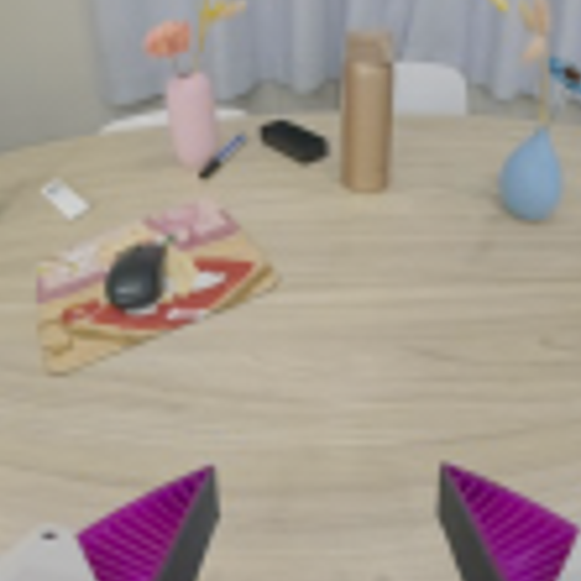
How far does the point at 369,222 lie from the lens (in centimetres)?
55.1

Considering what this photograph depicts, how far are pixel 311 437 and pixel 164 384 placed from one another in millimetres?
136

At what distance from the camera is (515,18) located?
0.934m

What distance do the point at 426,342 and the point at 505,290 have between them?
124 mm

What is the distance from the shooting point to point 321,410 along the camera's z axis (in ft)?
1.171

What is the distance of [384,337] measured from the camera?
0.411m

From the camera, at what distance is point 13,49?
1.039 meters

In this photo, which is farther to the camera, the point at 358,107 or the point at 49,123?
the point at 49,123

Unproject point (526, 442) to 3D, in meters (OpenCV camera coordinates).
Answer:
(0.187, 0.122, 0.318)

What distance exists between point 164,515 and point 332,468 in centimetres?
22.0

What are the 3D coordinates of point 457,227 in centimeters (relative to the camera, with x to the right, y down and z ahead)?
(20.6, -7.9, 53.8)

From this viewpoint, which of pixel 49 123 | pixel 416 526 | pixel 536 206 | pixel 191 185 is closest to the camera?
pixel 416 526

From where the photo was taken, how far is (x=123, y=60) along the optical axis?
107.1cm

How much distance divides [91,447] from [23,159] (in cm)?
72.4

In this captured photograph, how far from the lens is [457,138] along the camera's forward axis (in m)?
0.748

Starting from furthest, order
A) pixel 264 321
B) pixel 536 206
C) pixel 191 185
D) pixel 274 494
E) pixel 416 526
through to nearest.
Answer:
pixel 191 185 > pixel 536 206 > pixel 264 321 > pixel 274 494 > pixel 416 526

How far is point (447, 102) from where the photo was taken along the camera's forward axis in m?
1.138

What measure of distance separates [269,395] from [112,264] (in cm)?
23.5

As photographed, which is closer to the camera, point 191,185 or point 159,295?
point 159,295

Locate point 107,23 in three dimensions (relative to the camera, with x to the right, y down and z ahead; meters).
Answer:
(-0.496, -0.698, 0.979)

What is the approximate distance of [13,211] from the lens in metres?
0.637

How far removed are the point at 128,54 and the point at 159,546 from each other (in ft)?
4.142

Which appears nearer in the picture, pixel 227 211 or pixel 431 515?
pixel 431 515
